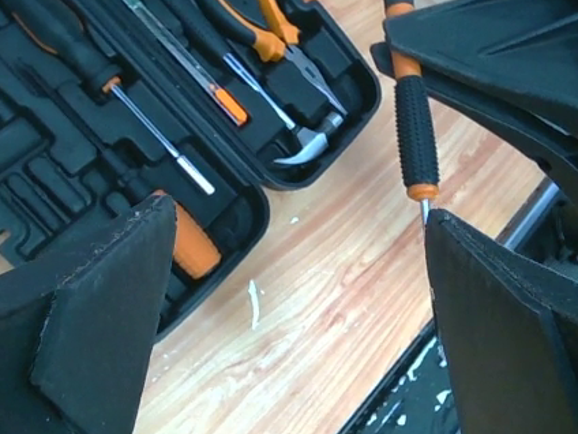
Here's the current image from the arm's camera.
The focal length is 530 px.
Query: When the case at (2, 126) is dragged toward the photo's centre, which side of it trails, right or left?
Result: left
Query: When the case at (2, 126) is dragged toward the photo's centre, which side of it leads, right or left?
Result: right
